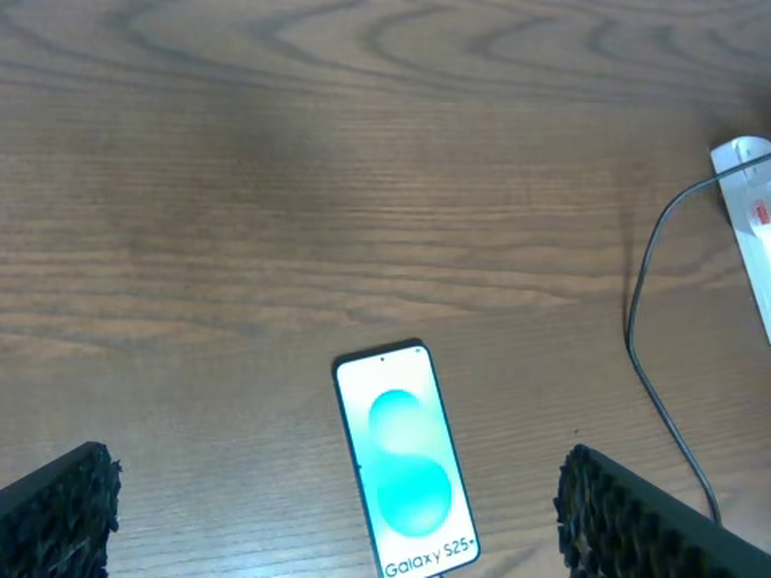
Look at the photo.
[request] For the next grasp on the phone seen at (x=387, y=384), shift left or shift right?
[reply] Should be right.
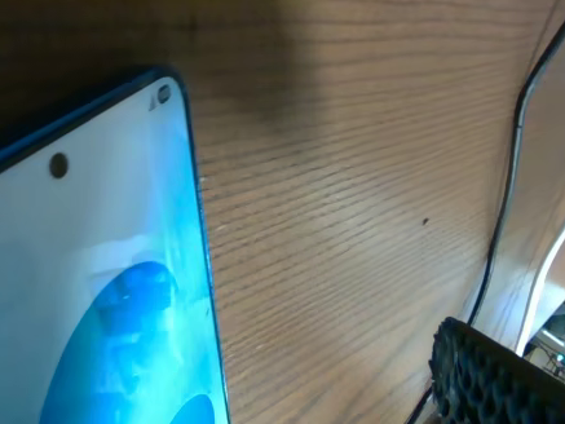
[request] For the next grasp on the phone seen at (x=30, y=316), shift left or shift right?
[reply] Should be left.
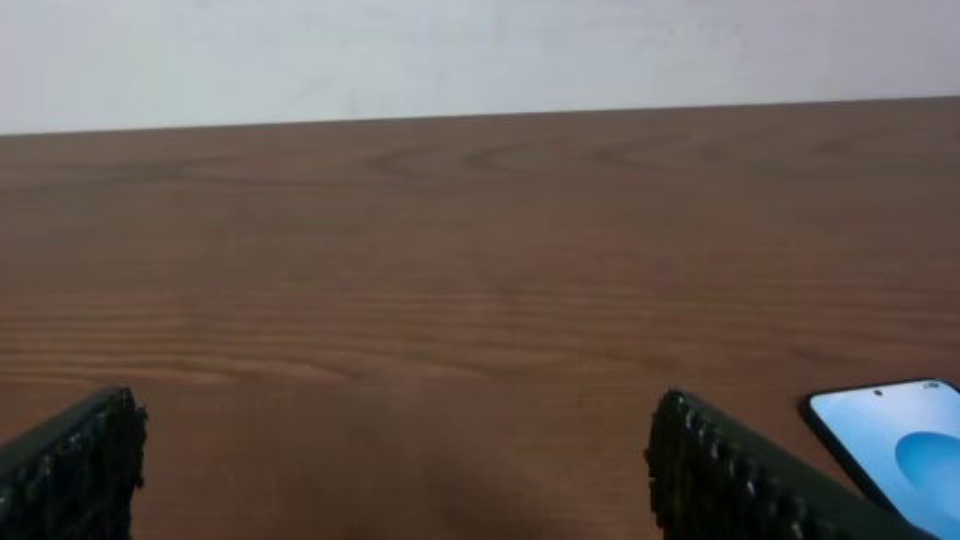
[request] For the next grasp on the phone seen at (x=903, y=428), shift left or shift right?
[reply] Should be right.
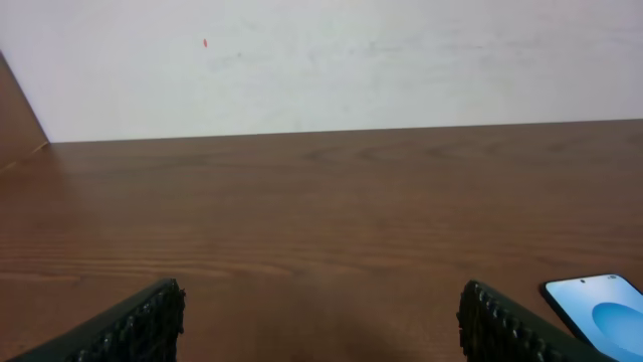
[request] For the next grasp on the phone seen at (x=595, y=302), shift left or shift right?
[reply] Should be right.
